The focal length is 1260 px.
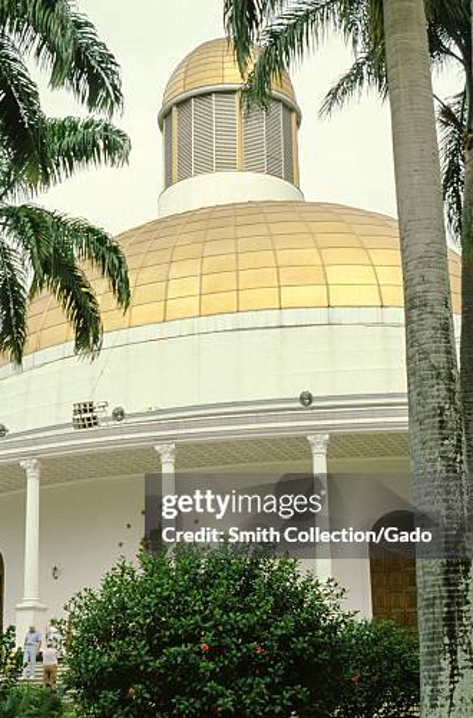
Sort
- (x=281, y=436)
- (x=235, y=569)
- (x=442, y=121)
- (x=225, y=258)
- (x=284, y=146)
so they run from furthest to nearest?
1. (x=284, y=146)
2. (x=225, y=258)
3. (x=281, y=436)
4. (x=442, y=121)
5. (x=235, y=569)

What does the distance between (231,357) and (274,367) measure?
3.92ft

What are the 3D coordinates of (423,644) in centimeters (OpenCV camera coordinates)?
(167, 254, 1128)

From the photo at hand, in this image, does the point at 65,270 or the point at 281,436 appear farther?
the point at 281,436

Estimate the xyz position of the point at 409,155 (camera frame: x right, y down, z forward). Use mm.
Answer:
(1735, -2045, 12751)

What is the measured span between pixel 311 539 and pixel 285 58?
506 inches

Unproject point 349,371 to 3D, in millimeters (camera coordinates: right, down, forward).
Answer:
(2967, 340, 33395)

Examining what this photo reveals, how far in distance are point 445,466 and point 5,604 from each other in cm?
2608

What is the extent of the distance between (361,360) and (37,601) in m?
10.5

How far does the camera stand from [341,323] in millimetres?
34186

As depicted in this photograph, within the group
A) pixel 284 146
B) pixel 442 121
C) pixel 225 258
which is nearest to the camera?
pixel 442 121

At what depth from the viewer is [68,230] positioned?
22.5 m

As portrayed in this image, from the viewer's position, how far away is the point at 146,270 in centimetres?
3624

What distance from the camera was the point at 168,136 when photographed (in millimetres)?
50414

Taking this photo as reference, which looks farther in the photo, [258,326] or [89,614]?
[258,326]

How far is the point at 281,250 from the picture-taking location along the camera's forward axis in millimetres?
35709

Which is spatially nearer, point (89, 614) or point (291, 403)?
point (89, 614)

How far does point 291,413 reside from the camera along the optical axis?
2983 centimetres

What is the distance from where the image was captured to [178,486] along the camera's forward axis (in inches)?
1222

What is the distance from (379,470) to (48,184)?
16483 mm

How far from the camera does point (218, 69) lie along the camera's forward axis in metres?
49.6

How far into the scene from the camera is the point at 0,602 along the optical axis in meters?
36.8

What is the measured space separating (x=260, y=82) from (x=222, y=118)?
1233 inches
